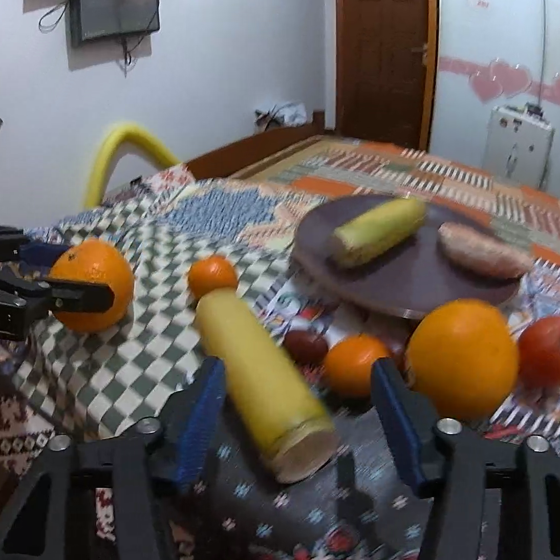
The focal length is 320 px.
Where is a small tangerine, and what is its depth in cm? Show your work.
Position in the image: (212, 276)
Opposite edges: (187, 282), (235, 269)
Apparent size = √((235 - 187)² + (282 - 269)²) = 50 px
Physical size ≈ 3.5 cm
Distance from the camera = focal length × physical size / apparent size = 320 × 3.5 / 50 = 22.4 cm
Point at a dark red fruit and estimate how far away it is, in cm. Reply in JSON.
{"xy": [305, 345], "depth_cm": 17.7}
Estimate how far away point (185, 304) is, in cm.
22.5
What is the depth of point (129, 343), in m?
0.19
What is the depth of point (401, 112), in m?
2.28
